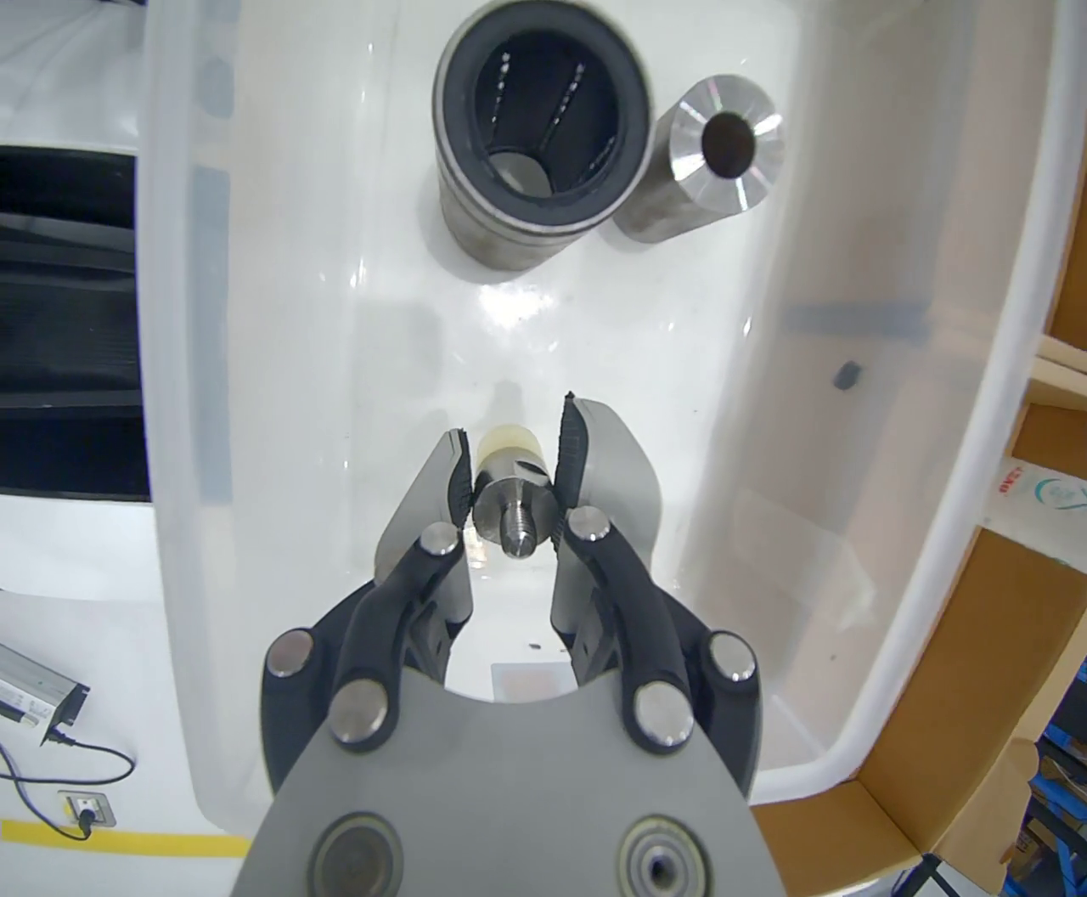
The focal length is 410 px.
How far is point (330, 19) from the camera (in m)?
0.129
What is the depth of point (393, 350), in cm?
16.3
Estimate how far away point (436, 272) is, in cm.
15.8
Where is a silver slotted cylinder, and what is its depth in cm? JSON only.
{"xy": [541, 110], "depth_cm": 11.5}
